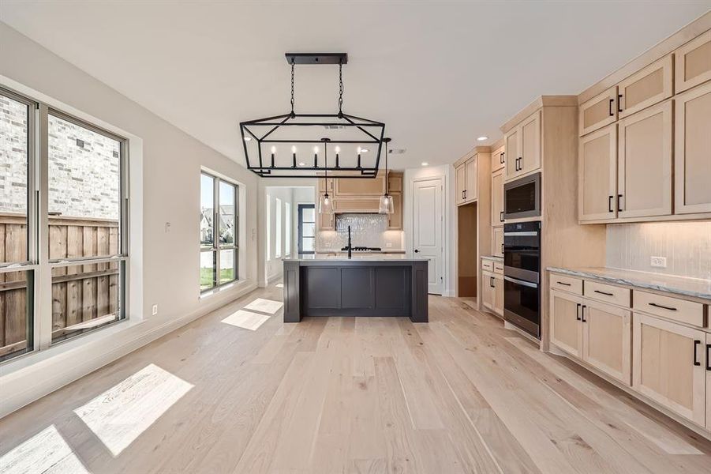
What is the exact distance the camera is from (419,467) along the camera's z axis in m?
1.64

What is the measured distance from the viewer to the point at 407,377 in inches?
105

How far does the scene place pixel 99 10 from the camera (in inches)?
77.2

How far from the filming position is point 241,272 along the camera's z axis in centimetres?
657

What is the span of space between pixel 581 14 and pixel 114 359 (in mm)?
4749

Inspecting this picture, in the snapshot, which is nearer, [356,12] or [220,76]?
[356,12]

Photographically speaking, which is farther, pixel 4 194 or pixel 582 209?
pixel 582 209

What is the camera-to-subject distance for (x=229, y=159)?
5.78m

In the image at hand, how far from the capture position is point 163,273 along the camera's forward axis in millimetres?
3818

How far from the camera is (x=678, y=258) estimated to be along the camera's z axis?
251cm

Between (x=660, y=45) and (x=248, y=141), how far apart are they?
4510 millimetres

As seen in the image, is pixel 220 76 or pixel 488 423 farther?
pixel 220 76

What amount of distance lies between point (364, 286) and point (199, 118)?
122 inches

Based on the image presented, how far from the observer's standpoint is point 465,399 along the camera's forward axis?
7.59ft

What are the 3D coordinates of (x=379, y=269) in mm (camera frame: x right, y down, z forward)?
(359, 481, 4535)

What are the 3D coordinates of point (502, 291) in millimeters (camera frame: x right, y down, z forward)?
(2063, 771, 4340)

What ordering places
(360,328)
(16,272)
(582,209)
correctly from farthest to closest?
(360,328) > (582,209) > (16,272)

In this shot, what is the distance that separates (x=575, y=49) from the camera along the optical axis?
235 cm

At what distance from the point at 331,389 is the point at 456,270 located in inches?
162

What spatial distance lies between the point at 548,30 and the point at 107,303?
462 centimetres

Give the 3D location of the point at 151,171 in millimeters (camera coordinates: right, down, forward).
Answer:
(-2398, -776, 3637)

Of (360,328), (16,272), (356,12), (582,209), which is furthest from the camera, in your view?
(360,328)

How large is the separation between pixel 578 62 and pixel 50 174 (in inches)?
176
